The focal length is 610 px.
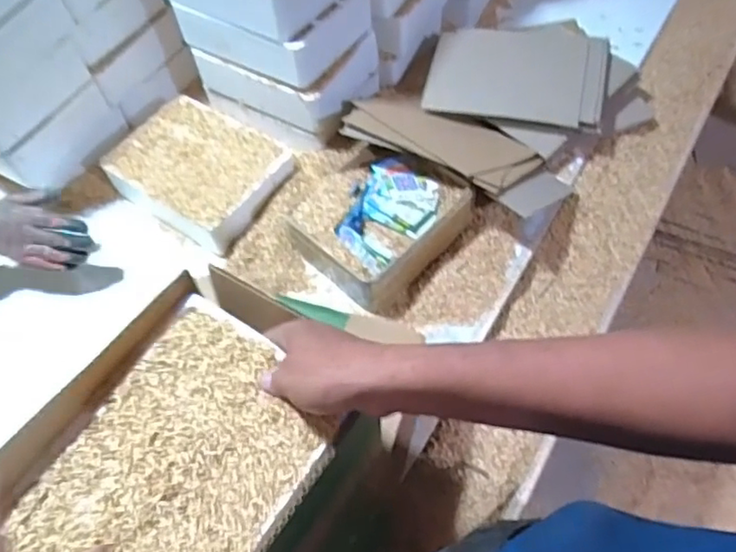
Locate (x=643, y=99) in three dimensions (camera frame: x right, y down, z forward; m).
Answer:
(0.457, -0.293, 1.005)

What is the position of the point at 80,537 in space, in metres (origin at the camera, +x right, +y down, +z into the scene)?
(-0.203, 0.185, 0.428)

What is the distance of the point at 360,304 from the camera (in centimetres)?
83.2

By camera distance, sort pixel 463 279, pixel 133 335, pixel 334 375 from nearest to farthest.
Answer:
1. pixel 334 375
2. pixel 133 335
3. pixel 463 279

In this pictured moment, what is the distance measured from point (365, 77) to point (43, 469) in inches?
28.69

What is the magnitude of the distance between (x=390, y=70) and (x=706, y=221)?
1.101 meters

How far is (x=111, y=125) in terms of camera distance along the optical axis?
0.992 metres

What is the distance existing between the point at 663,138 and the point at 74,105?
3.043ft

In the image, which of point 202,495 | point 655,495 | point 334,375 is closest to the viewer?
point 334,375

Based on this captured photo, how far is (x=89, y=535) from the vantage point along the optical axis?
1.404 feet

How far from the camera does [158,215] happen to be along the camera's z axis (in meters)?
0.944

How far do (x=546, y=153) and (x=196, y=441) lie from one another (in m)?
0.679

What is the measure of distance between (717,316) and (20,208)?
1.643 metres

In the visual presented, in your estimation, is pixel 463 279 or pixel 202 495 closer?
pixel 202 495

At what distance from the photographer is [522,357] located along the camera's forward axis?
36.5 cm

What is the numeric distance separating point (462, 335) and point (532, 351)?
448 millimetres

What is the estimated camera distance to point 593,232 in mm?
898

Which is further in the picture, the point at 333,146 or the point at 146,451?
the point at 333,146

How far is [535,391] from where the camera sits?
36.3 centimetres

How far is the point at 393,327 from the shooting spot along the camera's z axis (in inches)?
26.69

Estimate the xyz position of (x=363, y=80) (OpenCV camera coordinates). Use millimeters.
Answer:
(-8, -311, 962)

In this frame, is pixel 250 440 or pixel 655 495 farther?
pixel 655 495

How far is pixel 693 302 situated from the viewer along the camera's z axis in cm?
160.6
